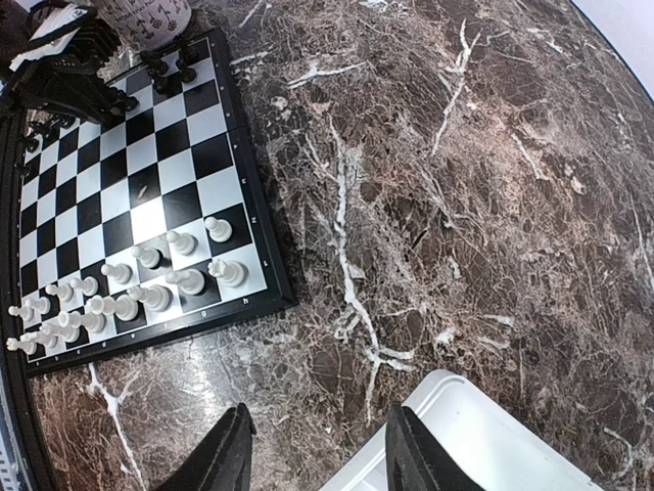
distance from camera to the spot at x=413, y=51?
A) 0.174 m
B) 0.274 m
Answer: B
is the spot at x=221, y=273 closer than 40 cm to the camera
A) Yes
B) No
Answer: A
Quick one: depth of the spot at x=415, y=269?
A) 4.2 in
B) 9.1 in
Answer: B
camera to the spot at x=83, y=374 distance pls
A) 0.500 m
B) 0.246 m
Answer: B
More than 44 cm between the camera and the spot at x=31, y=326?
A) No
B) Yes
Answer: A
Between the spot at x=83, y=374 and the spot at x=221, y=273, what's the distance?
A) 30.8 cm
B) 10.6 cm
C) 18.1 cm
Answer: C
